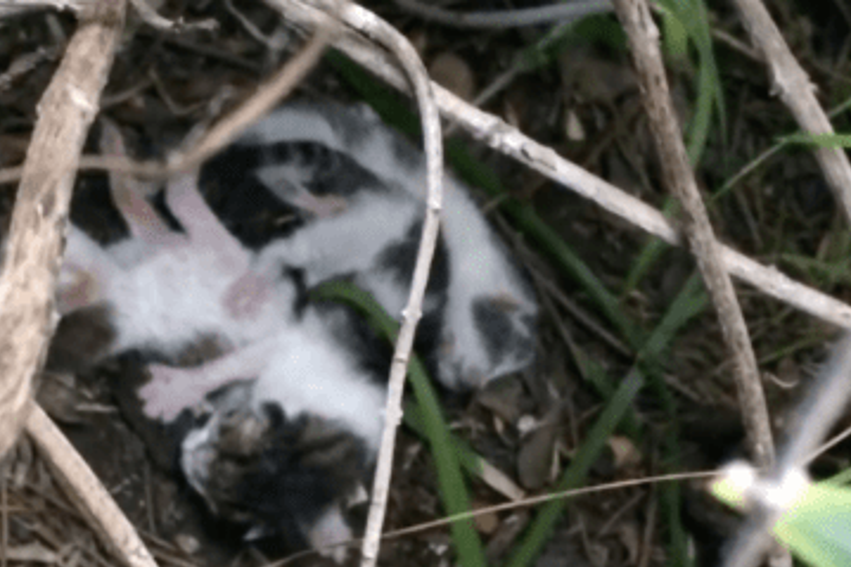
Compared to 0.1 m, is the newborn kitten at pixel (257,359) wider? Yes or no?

no

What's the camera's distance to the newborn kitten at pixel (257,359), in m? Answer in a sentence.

The photo places the newborn kitten at pixel (257,359) at a depth of 0.54 m.

